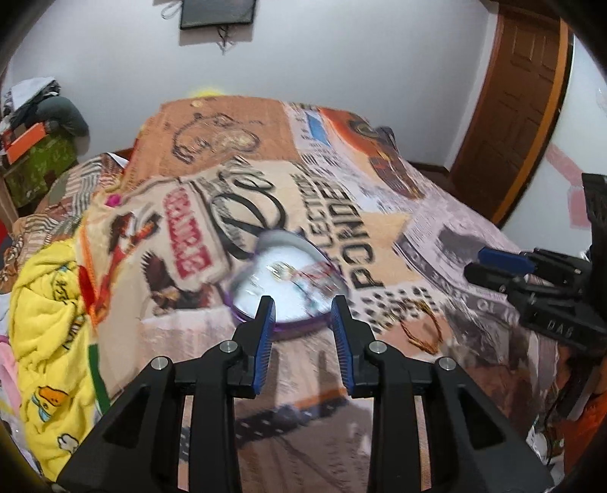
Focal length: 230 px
Weighing the heart-shaped purple jewelry box at pixel (288, 280) against the point at (157, 173) for camera distance, the nearer is the heart-shaped purple jewelry box at pixel (288, 280).
The range offset of the point at (399, 99) beyond the point at (387, 326) is 115 centimetres.
Between the point at (148, 121) and the printed blanket at pixel (379, 235), the more distant from the lens is the point at (148, 121).
The range from the camera to the point at (136, 169) is 39 centimetres.
As for the point at (362, 382) and the point at (338, 138), the farther away is the point at (338, 138).
